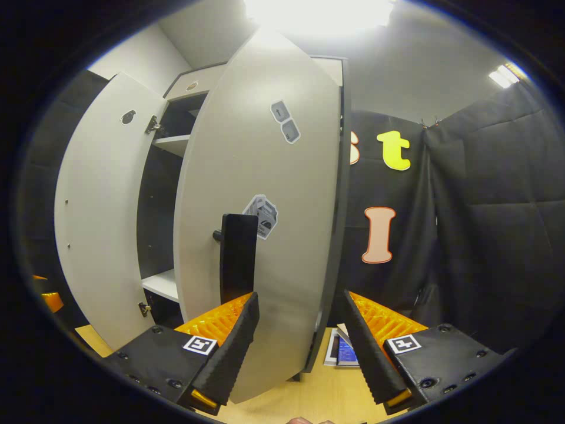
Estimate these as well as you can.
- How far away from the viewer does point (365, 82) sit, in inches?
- Close to 39 inches.
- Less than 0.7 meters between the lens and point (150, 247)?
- Yes
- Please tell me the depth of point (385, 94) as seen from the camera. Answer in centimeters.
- It's roughly 94 centimeters from the lens.
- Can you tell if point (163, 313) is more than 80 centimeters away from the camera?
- No
